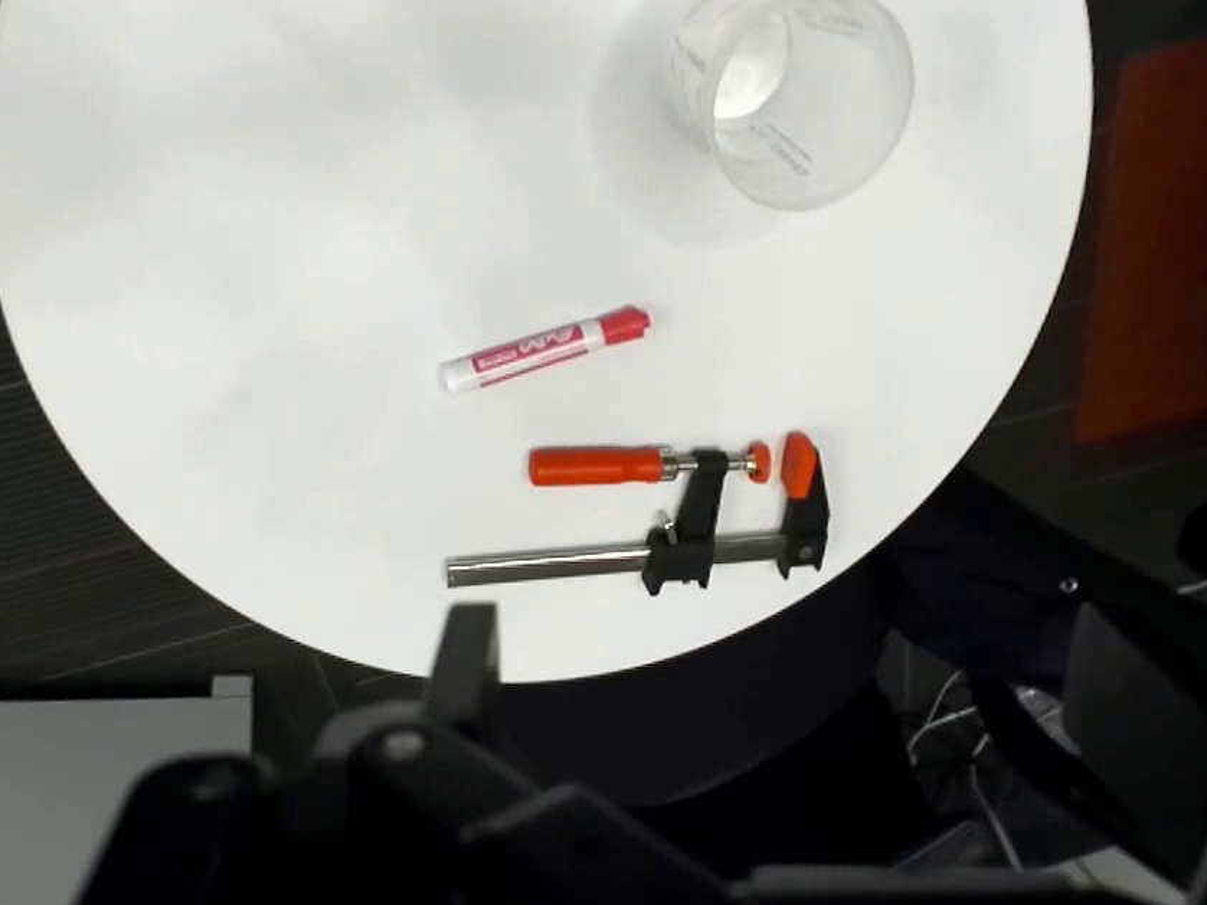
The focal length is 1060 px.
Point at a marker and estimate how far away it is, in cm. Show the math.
Location: (526, 355)
Opposite edges: (441, 380), (648, 318)
Size in the image = √((648 - 441)² + (380 - 318)²) = 216 px
Physical size ≈ 12.5 cm
Distance from the camera = focal length × physical size / size in the image = 1060 × 12.5 / 216 = 61.3 cm
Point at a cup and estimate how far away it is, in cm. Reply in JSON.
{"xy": [788, 67], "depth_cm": 50.8}
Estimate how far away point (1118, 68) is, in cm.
142.4
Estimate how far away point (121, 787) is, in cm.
130.8
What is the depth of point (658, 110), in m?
0.550
